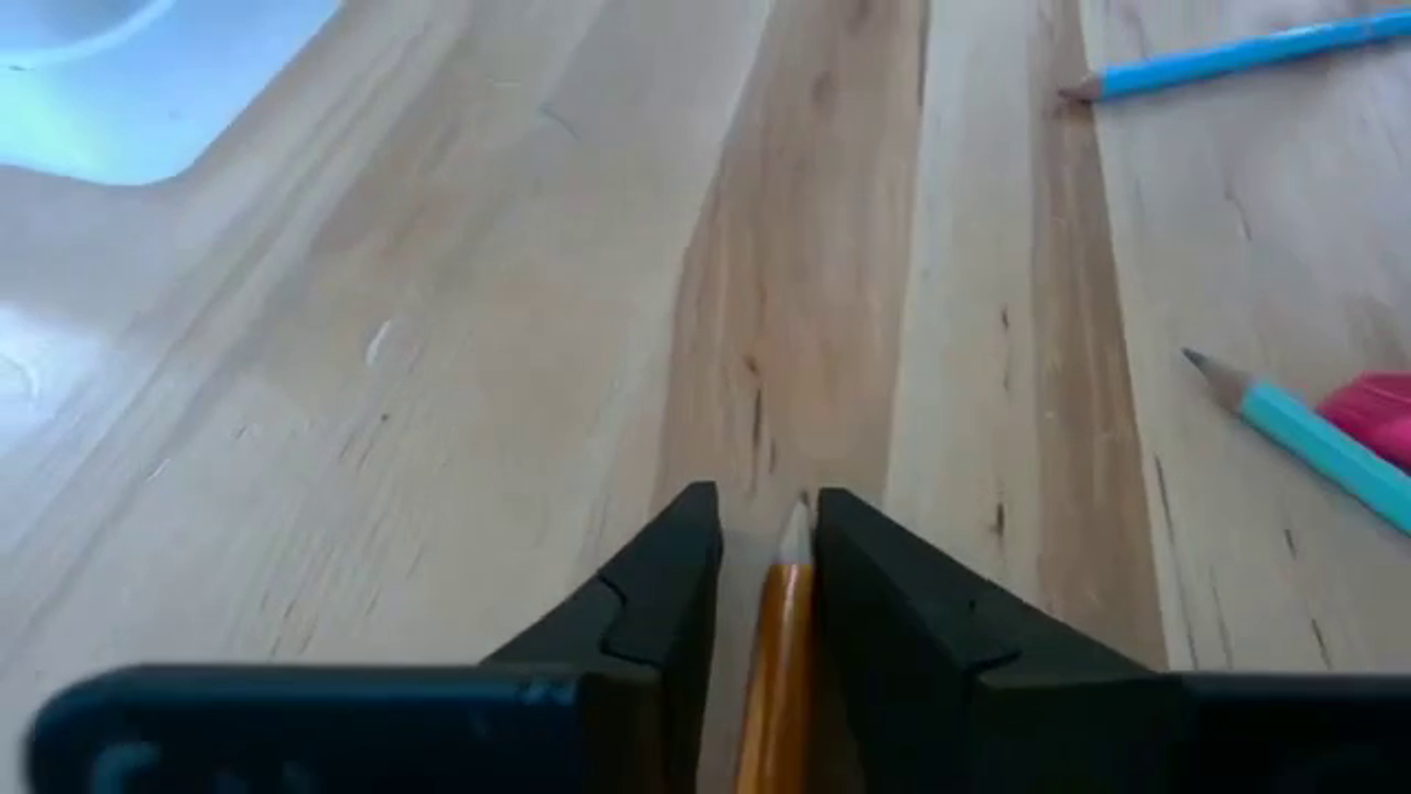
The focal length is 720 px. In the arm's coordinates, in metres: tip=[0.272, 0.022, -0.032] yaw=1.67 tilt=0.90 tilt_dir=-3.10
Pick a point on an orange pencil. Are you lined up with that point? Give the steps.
Orange pencil: pixel (781, 676)
Spot straight below the gripper: (776, 527)
Offset right in the image ~ -0.001 m
Offset up in the image ~ -0.023 m
Image right, in the arm's axes = (cos(yaw), sin(yaw)) = (cos(1.67), sin(1.67)) = (-0.099, 0.995)
Image up, in the arm's axes = (-sin(yaw), cos(yaw)) = (-0.995, -0.099)
Move = offset right * image right + offset up * image up = -0.001 * (-0.099, 0.995) + (-0.023) * (-0.995, -0.099) = (0.023, 0.001) m
New position = tip + move = (0.272, 0.022) + (0.023, 0.001) = (0.295, 0.023) m
Length of the move = sqrt(0.023**2 + 0.001**2) = 0.023 m
Lined up (within 0.02 m)? 0.023 >= 0.02, so no
